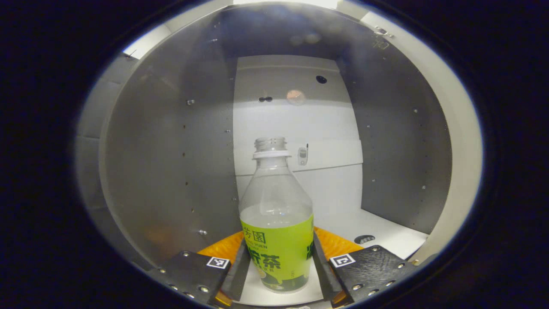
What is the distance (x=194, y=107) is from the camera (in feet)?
0.487

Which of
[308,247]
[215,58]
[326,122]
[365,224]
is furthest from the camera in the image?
[326,122]

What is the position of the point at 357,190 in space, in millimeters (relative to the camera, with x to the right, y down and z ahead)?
(257, 120, 358)

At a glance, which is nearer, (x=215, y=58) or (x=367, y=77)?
(x=215, y=58)

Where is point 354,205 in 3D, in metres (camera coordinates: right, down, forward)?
(0.255, 0.179, 0.356)

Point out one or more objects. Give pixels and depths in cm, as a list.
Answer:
- green label [283,249]: 8.5 cm
- white cabinet shelf [377,225]: 22.3 cm

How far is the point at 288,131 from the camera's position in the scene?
36.7cm

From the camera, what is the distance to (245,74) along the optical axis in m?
0.377

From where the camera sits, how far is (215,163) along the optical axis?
220mm

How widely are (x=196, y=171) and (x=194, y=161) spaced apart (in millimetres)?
15

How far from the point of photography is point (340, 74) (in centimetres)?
38.2

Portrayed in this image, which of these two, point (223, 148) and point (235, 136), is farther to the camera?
point (235, 136)

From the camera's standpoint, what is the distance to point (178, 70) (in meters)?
0.092

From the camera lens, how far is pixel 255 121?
36.7cm

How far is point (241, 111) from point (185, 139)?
0.268 meters

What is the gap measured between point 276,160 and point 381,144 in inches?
12.26

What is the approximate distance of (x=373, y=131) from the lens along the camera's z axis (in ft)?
0.963

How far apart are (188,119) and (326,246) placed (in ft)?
0.695
